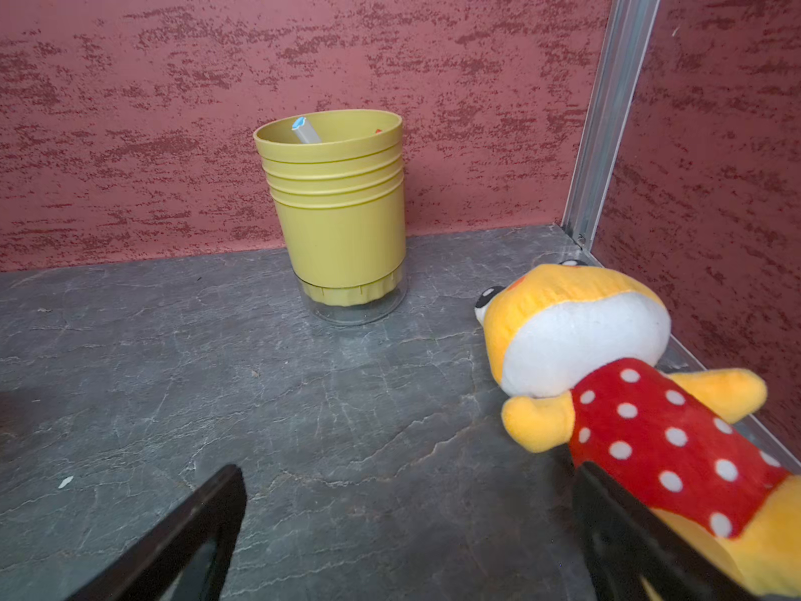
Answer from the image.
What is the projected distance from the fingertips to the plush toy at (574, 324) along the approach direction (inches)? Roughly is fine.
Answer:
4
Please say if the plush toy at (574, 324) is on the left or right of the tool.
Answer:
right
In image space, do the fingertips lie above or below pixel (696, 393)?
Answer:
below
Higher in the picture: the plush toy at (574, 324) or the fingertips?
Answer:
the plush toy at (574, 324)
